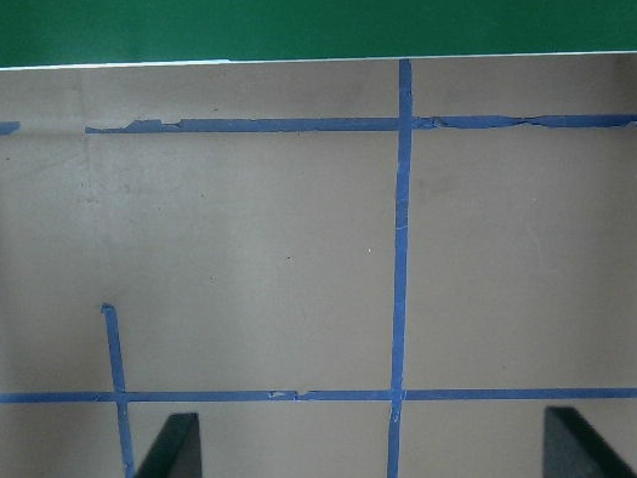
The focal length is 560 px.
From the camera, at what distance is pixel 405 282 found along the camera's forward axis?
47.6cm

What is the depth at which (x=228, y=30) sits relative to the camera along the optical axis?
1.144ft

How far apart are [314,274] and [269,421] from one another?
5.80 inches

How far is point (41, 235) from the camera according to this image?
0.47 m

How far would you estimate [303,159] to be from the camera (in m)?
0.45

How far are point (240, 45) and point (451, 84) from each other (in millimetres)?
170

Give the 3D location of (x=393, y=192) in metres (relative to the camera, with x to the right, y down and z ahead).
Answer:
(0.061, -0.038, 0.453)

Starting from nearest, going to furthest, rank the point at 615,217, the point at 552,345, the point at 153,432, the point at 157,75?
the point at 157,75
the point at 615,217
the point at 552,345
the point at 153,432

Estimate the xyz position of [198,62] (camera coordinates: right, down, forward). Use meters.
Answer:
(-0.076, -0.111, 0.353)

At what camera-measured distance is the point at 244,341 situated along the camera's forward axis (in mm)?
494

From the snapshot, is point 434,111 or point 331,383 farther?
point 331,383

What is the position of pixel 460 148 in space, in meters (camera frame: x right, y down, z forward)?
(0.112, -0.071, 0.442)

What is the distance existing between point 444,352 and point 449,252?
91mm

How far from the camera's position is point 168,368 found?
50.2 cm

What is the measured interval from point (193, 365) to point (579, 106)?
1.262 ft

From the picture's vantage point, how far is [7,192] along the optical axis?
45.7 centimetres

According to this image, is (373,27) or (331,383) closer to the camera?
(373,27)

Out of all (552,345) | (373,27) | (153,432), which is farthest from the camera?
(153,432)

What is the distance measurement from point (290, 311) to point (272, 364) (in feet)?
0.18

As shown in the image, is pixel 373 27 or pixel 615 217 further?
pixel 615 217

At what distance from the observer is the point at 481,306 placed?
48.1cm

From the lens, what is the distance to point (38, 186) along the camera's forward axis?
0.46 meters

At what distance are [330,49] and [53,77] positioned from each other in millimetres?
224
